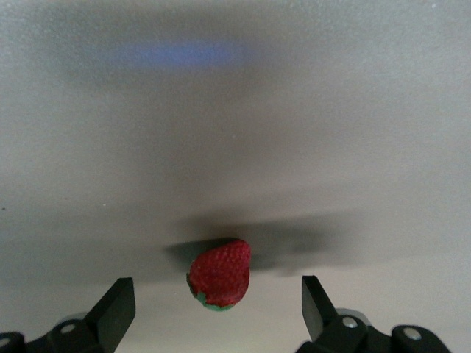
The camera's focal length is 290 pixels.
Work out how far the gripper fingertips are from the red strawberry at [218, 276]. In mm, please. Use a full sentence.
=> Measured from the fingertips, the red strawberry at [218, 276] is 21 mm away.
